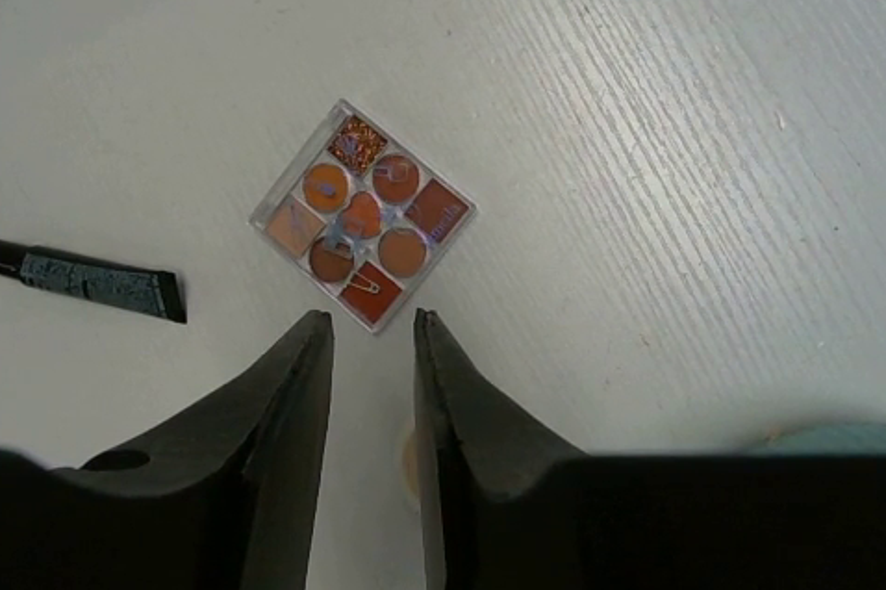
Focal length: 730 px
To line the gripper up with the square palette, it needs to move 0.5 in left.
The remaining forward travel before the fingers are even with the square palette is 4.5 in.
